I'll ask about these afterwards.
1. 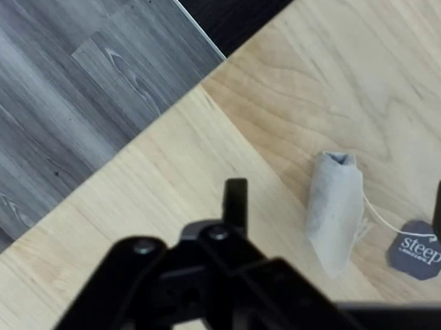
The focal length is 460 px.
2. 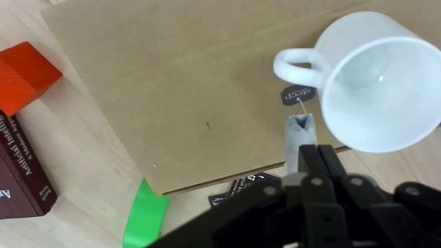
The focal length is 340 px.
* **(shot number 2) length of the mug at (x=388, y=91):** 10.8 centimeters.
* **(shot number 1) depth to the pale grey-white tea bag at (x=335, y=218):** 19.5 centimeters.
